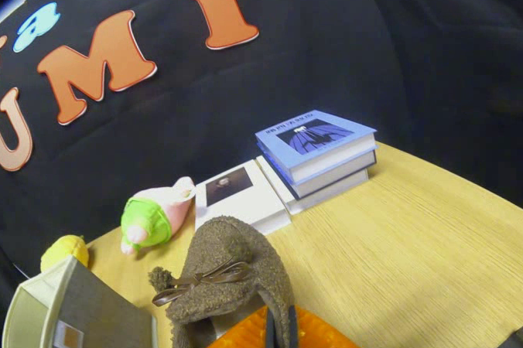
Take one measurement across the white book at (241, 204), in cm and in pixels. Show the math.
Physical span ~ 16.2 cm
Edge pixels: (195, 225), (274, 190)
Apparent span = sqrt((274 - 195)**2 + (225 - 190)**2) = 86 px
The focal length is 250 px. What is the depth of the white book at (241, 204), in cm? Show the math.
Depth = focal length * physical span / apparent span = 250 * 16.2 / 86 = 47.1 cm
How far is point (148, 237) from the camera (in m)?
0.426
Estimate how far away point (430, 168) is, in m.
0.408
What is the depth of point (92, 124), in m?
0.559
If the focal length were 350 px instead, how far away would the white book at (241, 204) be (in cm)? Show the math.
Depth = focal length * physical span / apparent span = 350 * 16.2 / 86 = 65.9 cm
